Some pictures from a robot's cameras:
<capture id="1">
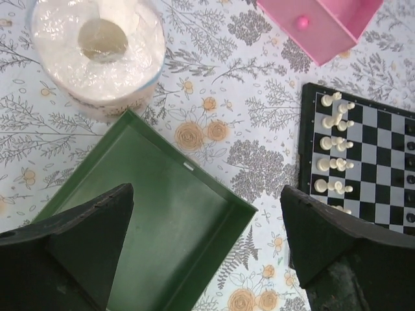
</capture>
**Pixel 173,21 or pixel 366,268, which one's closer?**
Pixel 366,268

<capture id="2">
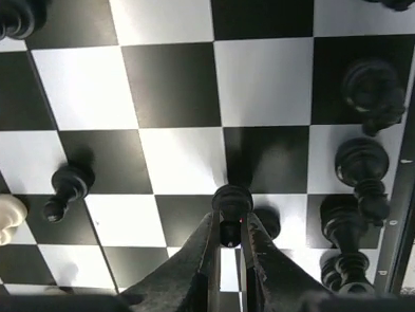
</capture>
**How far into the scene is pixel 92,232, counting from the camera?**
About 193 mm

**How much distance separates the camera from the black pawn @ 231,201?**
About 154 mm

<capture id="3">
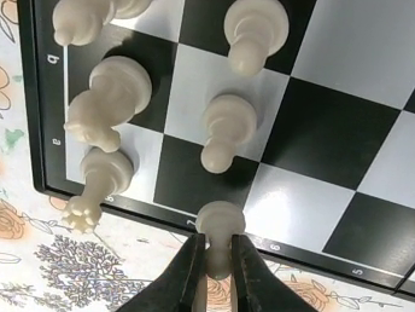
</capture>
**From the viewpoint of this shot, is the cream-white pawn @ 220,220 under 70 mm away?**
No

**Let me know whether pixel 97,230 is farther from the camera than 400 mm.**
No

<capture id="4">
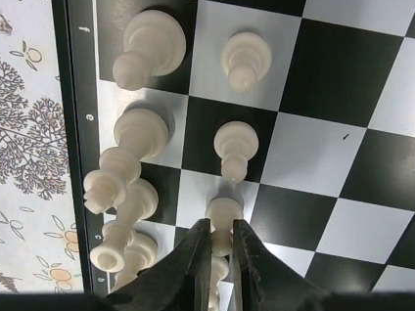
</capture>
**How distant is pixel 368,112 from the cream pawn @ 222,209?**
About 65 mm

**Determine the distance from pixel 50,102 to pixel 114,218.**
About 56 mm

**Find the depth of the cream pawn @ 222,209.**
About 153 mm

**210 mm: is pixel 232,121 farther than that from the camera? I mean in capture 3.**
No

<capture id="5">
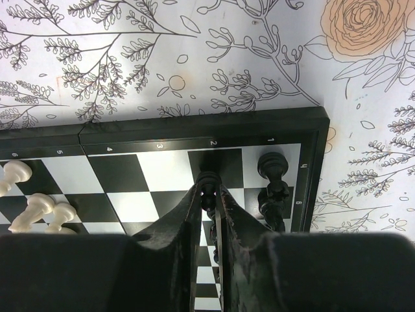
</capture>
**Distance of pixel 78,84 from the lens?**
About 146 mm

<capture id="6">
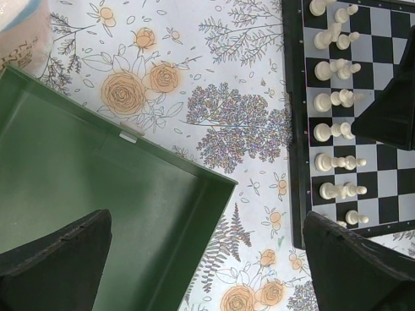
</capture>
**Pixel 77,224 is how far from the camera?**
About 119 mm

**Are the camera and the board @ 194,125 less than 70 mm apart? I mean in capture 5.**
No

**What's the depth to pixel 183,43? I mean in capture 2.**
About 136 mm

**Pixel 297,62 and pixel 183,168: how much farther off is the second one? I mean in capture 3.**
About 32 mm

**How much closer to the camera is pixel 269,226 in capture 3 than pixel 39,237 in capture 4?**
46 mm

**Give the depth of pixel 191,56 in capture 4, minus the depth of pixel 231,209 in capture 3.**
-23 mm

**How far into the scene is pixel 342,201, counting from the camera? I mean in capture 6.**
About 364 mm

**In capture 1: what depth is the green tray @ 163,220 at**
About 319 mm

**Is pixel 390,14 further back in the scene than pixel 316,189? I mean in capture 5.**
No

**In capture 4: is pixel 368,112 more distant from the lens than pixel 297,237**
No

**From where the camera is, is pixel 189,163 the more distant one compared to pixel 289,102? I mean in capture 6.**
No

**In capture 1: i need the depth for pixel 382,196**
About 411 mm

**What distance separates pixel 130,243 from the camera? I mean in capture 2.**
About 194 mm

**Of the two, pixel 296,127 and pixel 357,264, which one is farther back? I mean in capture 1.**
Pixel 296,127

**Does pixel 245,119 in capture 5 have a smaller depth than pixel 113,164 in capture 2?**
Yes

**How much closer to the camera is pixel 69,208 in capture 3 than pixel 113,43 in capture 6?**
158 mm

